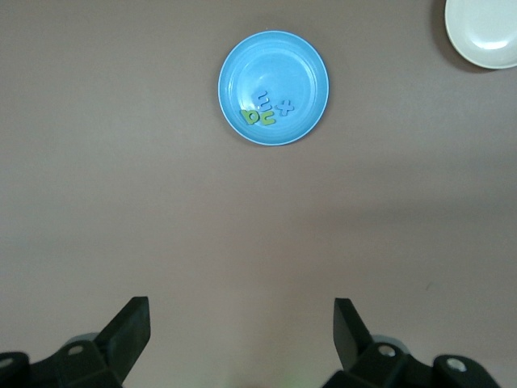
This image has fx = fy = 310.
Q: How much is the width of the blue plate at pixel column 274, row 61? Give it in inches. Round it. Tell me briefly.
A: 8 inches
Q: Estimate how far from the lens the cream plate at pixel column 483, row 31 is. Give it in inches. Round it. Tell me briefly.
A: Looks like 22 inches.
